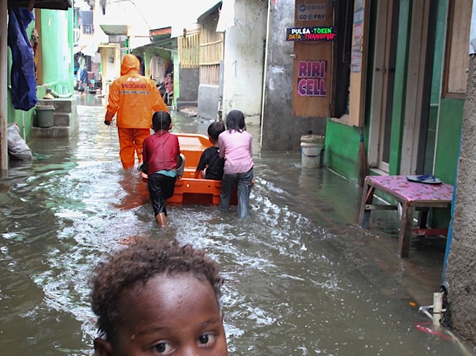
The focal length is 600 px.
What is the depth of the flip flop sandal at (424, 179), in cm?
615.6
